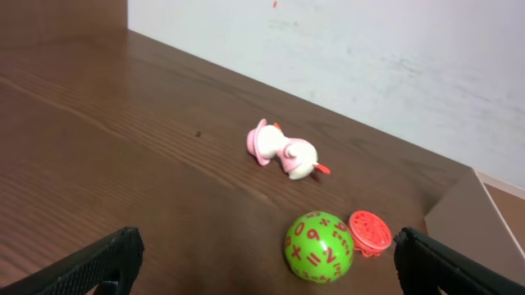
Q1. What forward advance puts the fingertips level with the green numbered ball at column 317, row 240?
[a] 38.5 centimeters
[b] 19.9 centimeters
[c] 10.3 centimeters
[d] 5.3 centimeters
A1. c

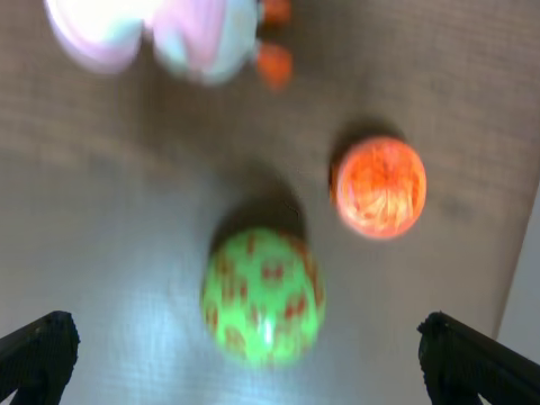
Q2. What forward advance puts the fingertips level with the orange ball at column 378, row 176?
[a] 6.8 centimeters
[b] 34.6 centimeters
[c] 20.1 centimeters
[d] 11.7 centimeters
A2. d

